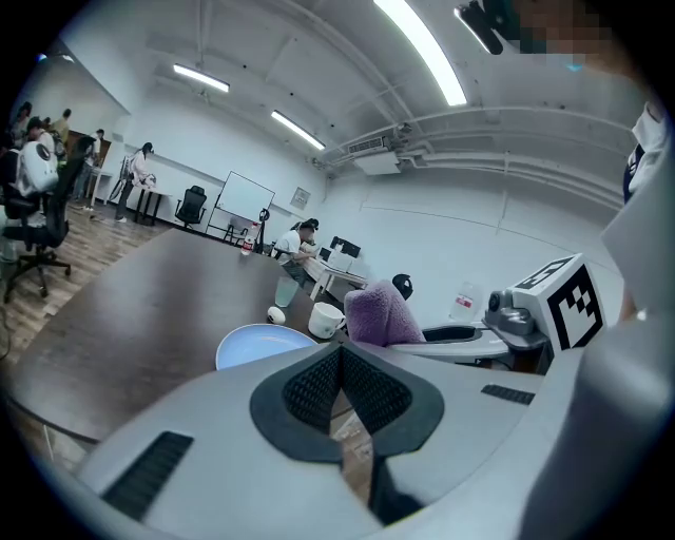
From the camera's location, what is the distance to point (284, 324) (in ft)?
1.596

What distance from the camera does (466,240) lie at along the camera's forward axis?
189.2cm

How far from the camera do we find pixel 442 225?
2210 millimetres

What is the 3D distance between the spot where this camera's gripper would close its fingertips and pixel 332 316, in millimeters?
414

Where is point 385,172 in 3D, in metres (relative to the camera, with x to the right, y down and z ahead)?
(0.967, -2.023, 3.014)

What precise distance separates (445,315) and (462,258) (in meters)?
0.815

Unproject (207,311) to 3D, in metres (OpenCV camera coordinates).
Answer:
(-0.359, 0.119, 0.354)

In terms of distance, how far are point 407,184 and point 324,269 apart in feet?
7.958

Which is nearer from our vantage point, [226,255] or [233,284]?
[233,284]

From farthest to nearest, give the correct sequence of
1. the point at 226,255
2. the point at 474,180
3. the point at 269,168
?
the point at 269,168 > the point at 474,180 > the point at 226,255

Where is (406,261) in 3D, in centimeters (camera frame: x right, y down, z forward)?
(109.8, -11.7, 250.8)

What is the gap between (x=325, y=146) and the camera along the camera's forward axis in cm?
288.2

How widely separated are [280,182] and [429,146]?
12.213 ft

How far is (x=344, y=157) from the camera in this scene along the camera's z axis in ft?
11.449

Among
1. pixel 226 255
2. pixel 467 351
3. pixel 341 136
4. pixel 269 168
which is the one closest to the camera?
pixel 467 351

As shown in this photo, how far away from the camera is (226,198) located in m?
3.120

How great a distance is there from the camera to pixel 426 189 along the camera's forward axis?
2.540 m

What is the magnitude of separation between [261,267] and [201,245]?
1.276ft

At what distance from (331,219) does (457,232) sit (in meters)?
3.077

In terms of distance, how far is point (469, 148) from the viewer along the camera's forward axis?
5.432 ft

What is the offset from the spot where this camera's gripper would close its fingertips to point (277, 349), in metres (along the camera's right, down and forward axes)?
(-0.160, 0.148, 0.246)

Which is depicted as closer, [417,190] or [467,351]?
[467,351]

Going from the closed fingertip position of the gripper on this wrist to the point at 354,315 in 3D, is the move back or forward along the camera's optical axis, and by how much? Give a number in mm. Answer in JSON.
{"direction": "forward", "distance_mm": 22}

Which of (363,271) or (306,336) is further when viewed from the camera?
(363,271)

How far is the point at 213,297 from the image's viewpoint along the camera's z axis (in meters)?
0.422

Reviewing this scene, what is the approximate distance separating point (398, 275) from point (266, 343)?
1713 mm

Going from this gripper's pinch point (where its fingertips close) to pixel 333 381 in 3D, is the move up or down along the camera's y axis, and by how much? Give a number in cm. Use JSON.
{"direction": "down", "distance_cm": 1.8}
